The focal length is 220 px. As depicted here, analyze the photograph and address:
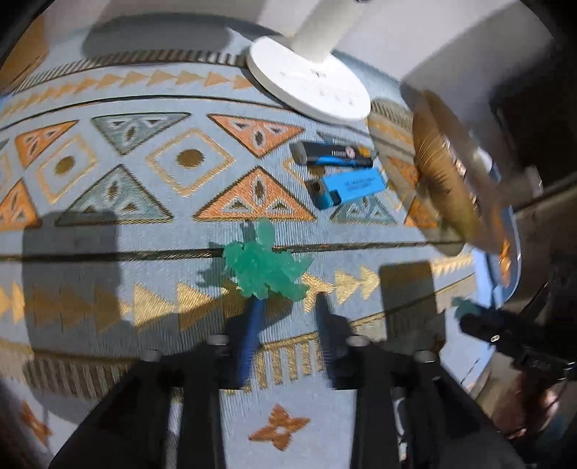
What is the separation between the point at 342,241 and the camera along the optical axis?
17.1 centimetres

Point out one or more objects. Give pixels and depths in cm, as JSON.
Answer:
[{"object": "plate", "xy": [445, 186], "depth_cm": 19.7}, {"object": "blue patterned cloth", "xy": [143, 252], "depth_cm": 10.9}]

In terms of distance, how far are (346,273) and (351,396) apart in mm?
102

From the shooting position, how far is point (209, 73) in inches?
6.39

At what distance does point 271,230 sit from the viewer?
14.6 cm

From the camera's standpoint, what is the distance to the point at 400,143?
268mm

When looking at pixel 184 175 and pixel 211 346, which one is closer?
pixel 211 346

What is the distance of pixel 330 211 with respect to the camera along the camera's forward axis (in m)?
0.174

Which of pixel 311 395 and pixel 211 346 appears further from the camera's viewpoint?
pixel 311 395

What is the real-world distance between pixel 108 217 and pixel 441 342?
0.345 meters

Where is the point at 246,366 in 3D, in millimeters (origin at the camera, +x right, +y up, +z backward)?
(-16, -51, -74)

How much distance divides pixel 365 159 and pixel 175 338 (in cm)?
21.2

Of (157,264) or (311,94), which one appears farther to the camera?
(311,94)

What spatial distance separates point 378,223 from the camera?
0.645ft

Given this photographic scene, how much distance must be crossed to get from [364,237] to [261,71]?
7.07 inches

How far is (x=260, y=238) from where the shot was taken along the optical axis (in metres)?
0.138

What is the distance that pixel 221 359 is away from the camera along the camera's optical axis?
0.072 meters

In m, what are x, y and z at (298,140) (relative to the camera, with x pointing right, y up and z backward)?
(0.008, 0.080, -0.181)
